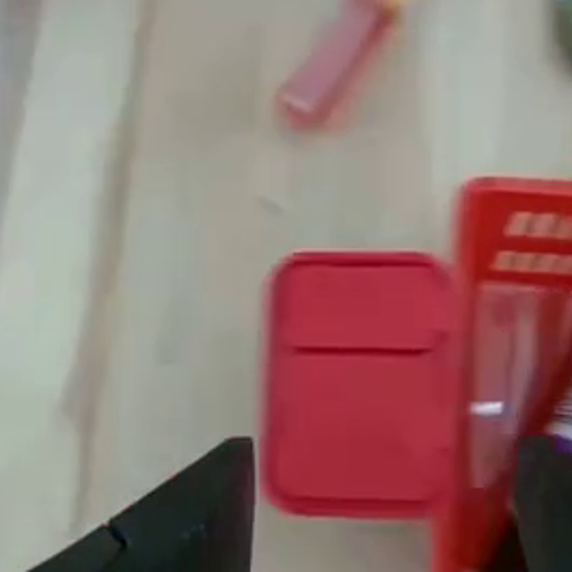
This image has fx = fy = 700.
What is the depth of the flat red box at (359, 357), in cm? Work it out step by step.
Physical size: about 6.4 cm
Endpoints: (355, 517), (362, 251)
Apparent size = sqrt((362 - 355)^2 + (517 - 251)^2) = 266 px
Depth = focal length * physical size / apparent size = 700 * 6.4 / 266 = 16.8 cm
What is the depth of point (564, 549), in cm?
8.8
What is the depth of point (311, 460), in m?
0.166
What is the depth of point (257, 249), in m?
0.262
